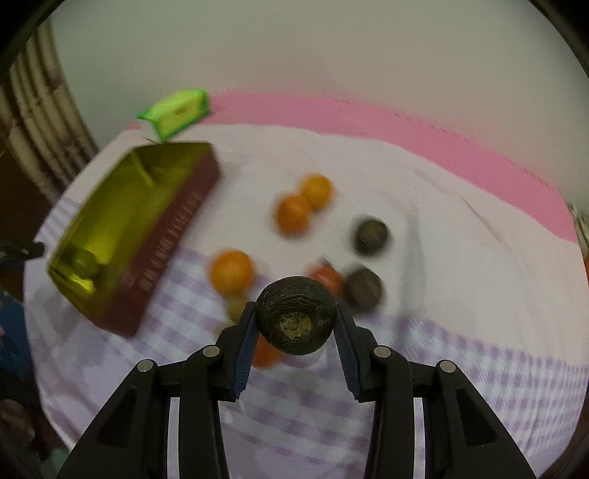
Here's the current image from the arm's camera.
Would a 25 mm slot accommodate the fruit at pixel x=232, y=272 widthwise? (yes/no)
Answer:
no
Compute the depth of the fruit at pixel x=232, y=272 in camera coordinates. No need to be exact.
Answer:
17 cm
